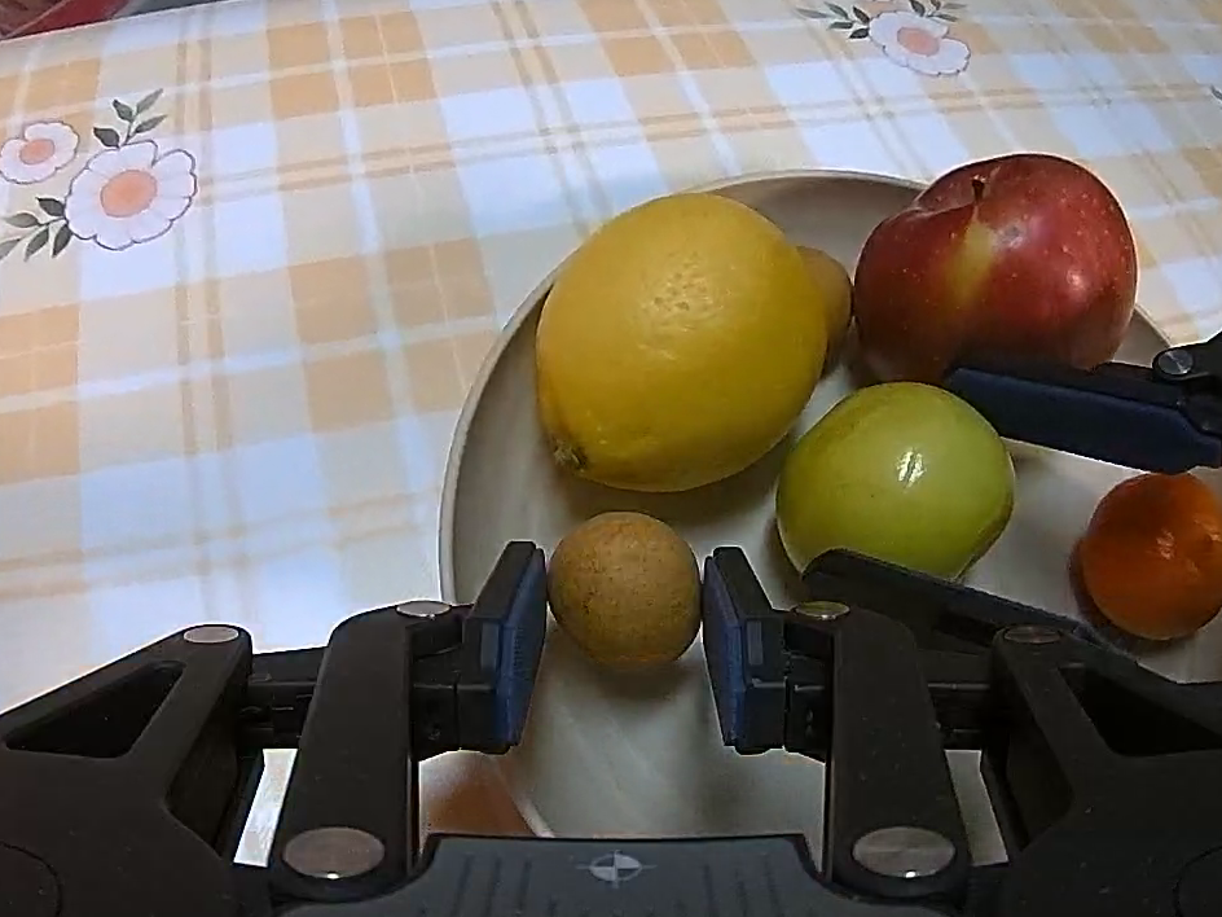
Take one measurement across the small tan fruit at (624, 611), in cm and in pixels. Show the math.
Physical span: about 2.8 cm
Endpoints: (624, 512), (624, 675)
Span in the image = 675 - 512 = 163 px
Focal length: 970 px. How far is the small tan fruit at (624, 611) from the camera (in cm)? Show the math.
Depth = focal length * physical span / span in the image = 970 * 2.8 / 163 = 16.7 cm
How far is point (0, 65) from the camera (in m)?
0.268
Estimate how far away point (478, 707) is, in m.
0.102
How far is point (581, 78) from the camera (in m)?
0.290
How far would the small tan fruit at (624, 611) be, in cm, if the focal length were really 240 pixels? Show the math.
Depth = focal length * physical span / span in the image = 240 * 2.8 / 163 = 4.1 cm
